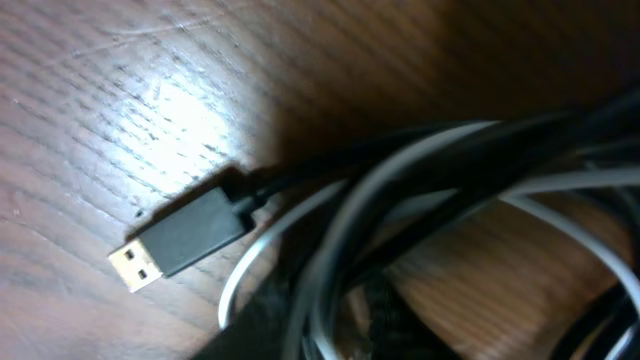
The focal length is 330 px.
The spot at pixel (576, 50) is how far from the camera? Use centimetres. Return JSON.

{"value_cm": 6.9}

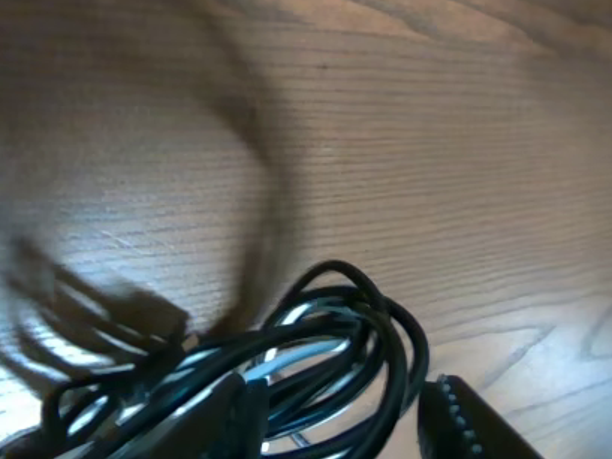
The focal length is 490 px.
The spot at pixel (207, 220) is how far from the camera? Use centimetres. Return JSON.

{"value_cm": 20.3}

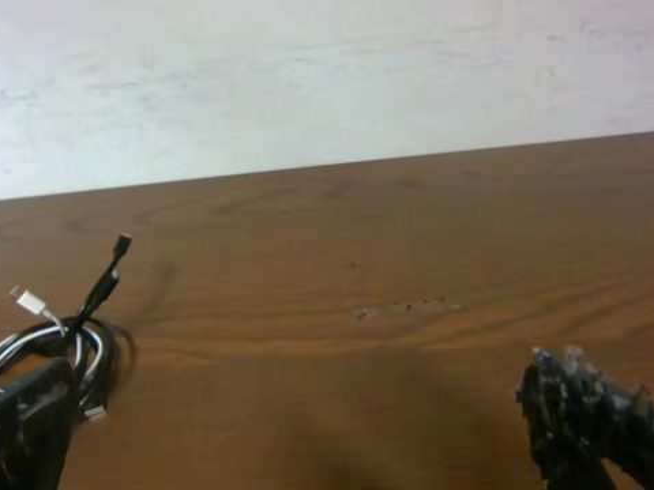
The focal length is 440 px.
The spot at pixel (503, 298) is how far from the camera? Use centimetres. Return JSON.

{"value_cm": 35.5}

